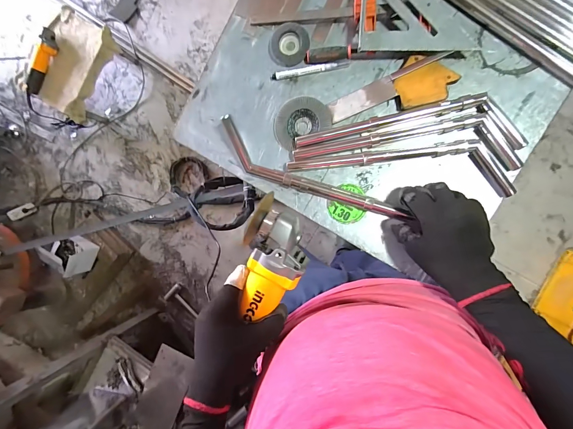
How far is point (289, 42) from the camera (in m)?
0.500
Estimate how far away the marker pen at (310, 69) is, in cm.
50.8
